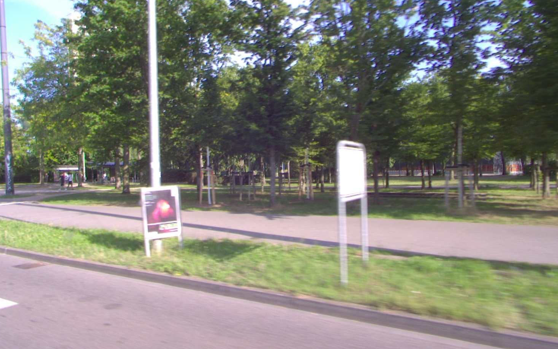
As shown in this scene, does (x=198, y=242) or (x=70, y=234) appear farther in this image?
(x=70, y=234)

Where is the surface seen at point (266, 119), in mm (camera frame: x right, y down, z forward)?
(-470, -1869, 13335)

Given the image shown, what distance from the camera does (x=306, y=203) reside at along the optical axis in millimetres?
14734

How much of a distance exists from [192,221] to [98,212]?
5.02 m

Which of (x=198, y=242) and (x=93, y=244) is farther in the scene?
(x=93, y=244)

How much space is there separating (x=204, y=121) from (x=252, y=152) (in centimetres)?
246

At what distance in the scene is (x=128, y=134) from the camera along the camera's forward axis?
676 inches

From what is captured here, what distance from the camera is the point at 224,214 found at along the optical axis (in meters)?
11.5

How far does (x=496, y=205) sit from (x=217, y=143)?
12.0 meters

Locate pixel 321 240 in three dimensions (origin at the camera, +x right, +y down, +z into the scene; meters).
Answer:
(0.82, 1.25, 7.38)

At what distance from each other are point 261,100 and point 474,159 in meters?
16.4

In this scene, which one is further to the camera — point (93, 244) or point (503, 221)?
point (503, 221)

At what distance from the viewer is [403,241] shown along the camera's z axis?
711 centimetres

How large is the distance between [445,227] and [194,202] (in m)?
11.1

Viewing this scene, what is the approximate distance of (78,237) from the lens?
26.7 ft

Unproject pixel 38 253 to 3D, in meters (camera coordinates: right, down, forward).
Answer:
(-4.76, 1.50, 7.09)

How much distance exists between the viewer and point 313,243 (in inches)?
279

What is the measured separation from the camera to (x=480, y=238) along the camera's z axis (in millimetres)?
7251

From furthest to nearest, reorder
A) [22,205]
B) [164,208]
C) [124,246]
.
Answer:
[22,205] > [124,246] > [164,208]

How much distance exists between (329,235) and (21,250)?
253 inches

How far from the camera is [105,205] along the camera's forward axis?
1550 cm

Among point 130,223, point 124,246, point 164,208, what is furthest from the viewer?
point 130,223

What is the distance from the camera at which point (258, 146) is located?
40.6ft
